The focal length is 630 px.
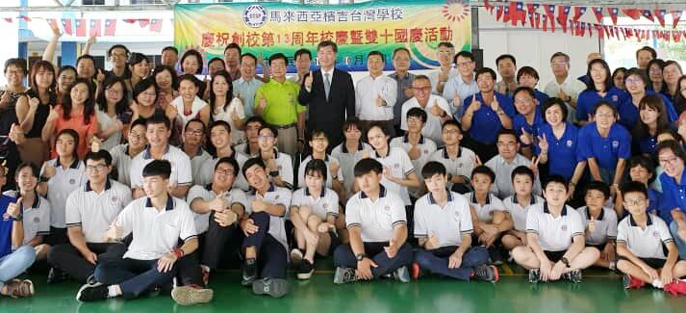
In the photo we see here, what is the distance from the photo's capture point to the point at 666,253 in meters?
4.14

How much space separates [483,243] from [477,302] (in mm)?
865

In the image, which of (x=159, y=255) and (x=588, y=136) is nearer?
(x=159, y=255)

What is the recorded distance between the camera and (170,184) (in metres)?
4.26

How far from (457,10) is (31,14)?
17.0 metres

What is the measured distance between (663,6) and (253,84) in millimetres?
10948

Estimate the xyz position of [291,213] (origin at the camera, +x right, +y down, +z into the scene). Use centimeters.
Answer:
(-36, 40, 442)

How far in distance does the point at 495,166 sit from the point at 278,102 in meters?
1.90

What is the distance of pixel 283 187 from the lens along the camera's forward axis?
4.55m

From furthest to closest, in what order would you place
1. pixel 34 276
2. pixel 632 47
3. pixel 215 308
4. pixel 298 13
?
pixel 632 47 → pixel 298 13 → pixel 34 276 → pixel 215 308

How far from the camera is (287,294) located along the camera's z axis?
3.83m

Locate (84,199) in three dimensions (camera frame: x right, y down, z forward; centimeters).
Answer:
(-169, 28, 411)

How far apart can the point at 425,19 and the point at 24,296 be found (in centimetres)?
532

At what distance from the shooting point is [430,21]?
7497 millimetres

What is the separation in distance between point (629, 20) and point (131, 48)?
15.0 m

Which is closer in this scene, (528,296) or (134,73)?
(528,296)

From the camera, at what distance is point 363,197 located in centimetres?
432

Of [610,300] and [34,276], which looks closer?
[610,300]

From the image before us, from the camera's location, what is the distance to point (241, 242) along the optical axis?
169 inches

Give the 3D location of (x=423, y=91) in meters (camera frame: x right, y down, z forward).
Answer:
(0.68, -0.55, 5.34)

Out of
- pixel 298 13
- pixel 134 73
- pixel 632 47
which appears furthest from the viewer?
pixel 632 47

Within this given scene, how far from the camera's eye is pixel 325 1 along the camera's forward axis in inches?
345

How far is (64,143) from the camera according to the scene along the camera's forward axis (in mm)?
4328
